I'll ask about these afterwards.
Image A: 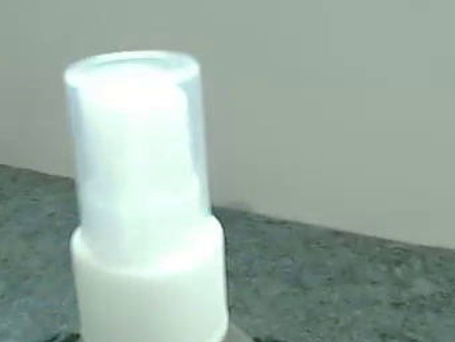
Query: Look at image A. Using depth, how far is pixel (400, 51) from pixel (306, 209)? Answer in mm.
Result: About 90 mm apart.
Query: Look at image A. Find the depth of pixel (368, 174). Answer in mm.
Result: 296 mm.
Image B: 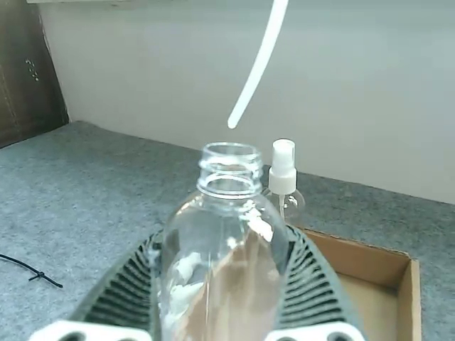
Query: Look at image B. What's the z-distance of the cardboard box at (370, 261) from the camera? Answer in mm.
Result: About 294 mm from the camera.
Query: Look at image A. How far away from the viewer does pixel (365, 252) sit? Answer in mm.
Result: 292 mm, roughly.
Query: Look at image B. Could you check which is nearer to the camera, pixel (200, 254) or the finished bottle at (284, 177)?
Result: Looks like pixel (200, 254).
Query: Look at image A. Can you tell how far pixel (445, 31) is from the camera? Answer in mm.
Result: It's 259 mm away.
